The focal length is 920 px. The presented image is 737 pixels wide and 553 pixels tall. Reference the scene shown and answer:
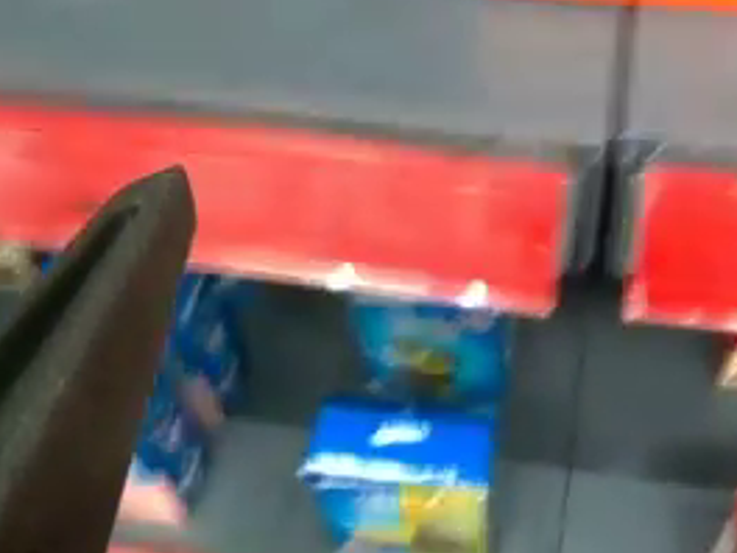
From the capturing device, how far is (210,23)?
261 millimetres

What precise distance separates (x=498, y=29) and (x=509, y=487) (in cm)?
39.8

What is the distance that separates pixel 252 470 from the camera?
1.986 ft

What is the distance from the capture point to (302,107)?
0.24m

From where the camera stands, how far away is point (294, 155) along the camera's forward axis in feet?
0.77

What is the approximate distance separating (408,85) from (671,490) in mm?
421

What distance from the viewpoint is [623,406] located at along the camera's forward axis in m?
0.61

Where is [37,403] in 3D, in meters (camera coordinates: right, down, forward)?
(-0.029, 0.011, 0.087)

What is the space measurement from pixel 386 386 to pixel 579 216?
0.40 meters

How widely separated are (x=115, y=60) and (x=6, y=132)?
0.110 feet

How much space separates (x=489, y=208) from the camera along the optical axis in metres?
0.23

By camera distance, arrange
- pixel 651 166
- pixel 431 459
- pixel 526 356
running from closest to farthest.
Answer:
pixel 651 166
pixel 431 459
pixel 526 356

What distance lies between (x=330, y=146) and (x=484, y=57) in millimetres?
48

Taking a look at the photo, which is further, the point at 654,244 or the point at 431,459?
the point at 431,459

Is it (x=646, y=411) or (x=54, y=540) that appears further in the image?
(x=646, y=411)

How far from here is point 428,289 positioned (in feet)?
0.81

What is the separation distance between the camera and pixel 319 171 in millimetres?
236

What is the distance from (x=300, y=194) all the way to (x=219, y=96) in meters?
0.03

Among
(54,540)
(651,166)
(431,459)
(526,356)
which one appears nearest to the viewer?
(54,540)

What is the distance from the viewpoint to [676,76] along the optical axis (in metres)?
0.23

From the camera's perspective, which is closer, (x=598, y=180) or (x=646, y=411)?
(x=598, y=180)

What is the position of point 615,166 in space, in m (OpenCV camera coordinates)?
(0.062, -0.027, 0.223)

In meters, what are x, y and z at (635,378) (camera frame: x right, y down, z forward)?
(0.182, 0.070, 0.615)
